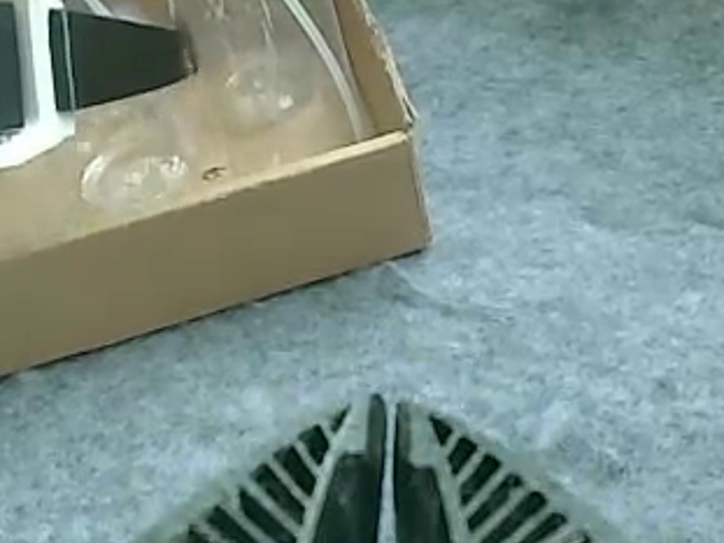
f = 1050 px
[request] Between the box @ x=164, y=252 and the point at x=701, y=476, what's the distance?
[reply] About 14.9 cm.
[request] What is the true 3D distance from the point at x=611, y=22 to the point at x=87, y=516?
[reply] About 24.7 cm.
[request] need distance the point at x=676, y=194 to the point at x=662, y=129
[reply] About 3.3 cm.
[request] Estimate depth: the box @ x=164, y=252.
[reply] About 28.6 cm.
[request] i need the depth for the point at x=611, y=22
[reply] About 38.0 cm.
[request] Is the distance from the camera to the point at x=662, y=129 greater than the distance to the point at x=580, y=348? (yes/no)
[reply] Yes.
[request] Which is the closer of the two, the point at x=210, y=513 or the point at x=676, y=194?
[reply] The point at x=210, y=513.
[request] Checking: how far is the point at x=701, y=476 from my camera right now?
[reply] About 23.2 cm.
